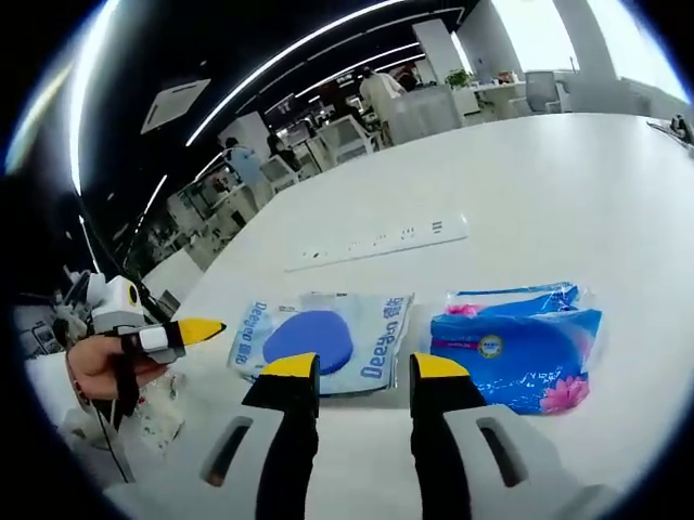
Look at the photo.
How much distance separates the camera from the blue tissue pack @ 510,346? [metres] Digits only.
0.127
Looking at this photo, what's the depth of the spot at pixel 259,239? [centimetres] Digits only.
59.2
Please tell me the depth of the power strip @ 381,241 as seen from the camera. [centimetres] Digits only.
32.9
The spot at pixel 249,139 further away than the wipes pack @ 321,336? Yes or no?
yes
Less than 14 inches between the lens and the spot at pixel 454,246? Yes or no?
yes
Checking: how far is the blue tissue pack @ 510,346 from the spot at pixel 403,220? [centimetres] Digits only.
25.0
